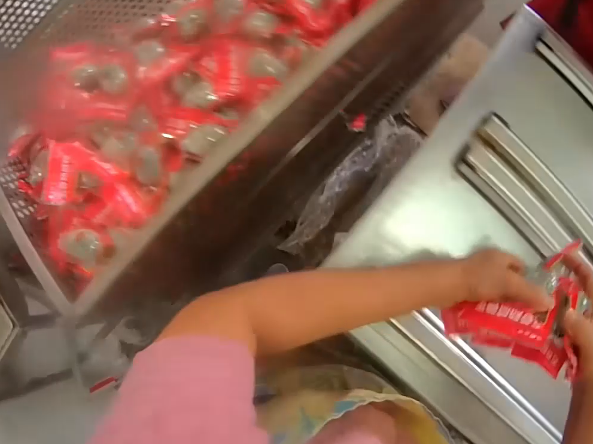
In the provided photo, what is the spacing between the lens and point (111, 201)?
41.4 centimetres

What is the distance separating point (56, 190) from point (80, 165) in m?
0.049

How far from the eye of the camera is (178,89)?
454mm

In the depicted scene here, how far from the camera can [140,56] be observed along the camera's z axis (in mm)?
446

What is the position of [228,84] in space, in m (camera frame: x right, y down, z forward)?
(-0.084, -0.173, 0.437)

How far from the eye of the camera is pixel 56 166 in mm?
417

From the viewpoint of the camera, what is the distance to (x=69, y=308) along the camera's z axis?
36.1 centimetres

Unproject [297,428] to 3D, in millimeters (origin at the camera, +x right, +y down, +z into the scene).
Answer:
(3, 157, 249)

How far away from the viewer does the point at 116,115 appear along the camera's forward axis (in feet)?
1.468

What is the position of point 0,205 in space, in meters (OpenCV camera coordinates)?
(-0.402, -0.019, 0.384)

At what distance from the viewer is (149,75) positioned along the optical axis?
442mm

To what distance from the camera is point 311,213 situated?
4.157 ft

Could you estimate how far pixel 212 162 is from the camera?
1.221ft
